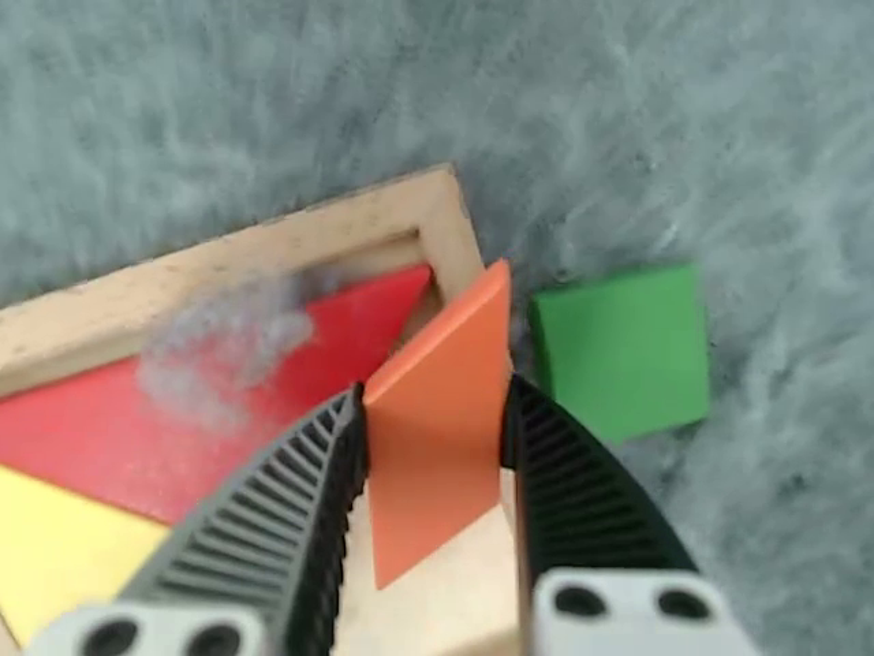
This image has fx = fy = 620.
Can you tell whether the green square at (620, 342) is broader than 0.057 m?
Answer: no
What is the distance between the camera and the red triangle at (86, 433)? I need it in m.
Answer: It's roughly 0.115 m from the lens.
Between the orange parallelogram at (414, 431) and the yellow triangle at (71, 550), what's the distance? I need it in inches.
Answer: Looks like 2.8 in.
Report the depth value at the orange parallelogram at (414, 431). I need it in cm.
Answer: It's roughly 11.7 cm from the lens.
